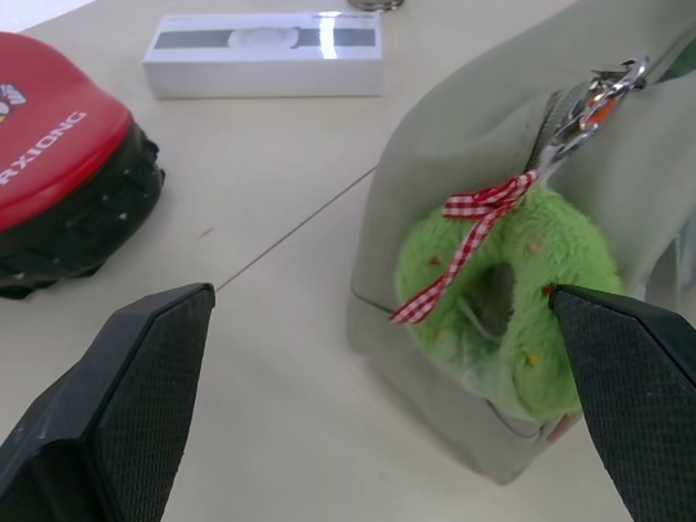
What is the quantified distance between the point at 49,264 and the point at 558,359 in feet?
0.841

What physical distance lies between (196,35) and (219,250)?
8.24 inches

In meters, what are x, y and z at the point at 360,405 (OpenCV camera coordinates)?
(0.006, 0.070, 0.245)

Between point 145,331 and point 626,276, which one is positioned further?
point 626,276

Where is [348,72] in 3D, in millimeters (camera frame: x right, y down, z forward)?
(0, -146, 393)

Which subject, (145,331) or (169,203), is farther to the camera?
(169,203)

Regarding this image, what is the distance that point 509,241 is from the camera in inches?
5.07

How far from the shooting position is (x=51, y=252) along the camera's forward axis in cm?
26.2

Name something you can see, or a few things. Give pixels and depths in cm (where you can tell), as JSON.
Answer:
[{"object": "red checked ribbon", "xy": [474, 234], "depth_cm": 12.5}, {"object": "green plush keychain", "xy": [508, 293]}]

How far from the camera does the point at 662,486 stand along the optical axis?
6.8 centimetres

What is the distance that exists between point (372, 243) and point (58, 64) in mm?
283

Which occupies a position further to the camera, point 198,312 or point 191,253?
point 191,253

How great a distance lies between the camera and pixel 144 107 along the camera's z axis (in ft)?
1.353

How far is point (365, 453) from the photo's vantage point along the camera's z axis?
9.06 inches

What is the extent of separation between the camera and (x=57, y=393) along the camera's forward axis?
2.48 inches

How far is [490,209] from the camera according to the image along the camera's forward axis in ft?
0.406

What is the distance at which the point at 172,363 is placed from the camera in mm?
79
